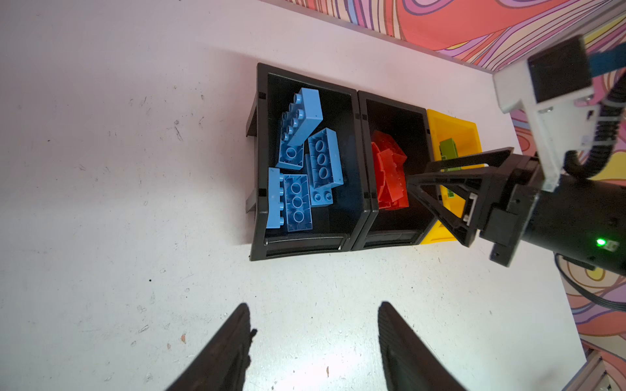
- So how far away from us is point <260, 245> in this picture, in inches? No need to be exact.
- 8 in
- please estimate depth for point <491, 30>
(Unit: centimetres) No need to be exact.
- 51 cm
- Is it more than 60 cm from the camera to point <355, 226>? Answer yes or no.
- No
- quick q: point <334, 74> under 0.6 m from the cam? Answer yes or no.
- Yes
